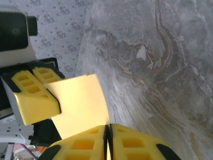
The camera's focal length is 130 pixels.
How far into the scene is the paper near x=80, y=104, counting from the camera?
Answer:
10.1 cm
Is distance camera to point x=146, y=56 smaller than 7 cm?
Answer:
No
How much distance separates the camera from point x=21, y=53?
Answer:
16.1 cm
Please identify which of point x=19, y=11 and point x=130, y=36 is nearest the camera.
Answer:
Point x=19, y=11
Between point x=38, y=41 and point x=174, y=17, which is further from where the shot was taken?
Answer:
Point x=38, y=41
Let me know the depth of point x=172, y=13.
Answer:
13.0 cm
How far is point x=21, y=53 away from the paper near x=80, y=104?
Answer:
11.5 cm
